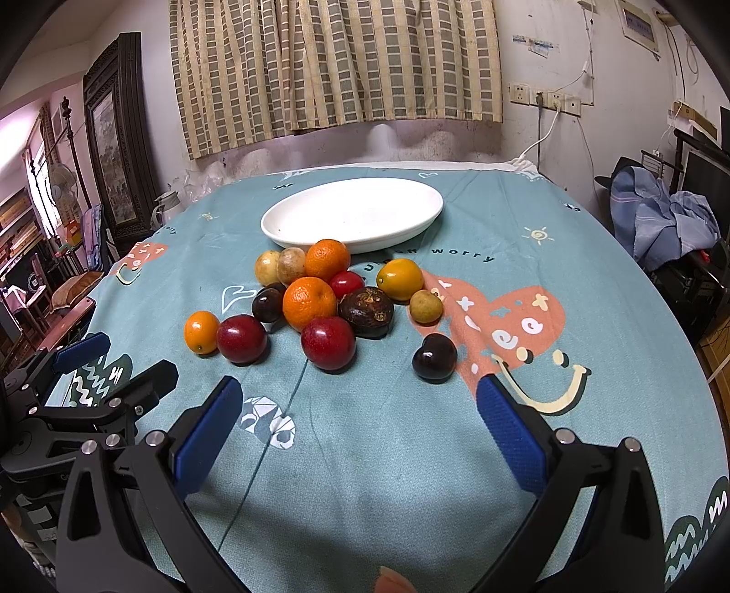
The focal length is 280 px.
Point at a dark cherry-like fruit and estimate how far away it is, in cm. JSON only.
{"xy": [435, 357], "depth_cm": 17.6}
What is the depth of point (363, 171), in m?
0.595
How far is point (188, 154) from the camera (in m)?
1.189
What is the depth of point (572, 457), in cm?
5.0
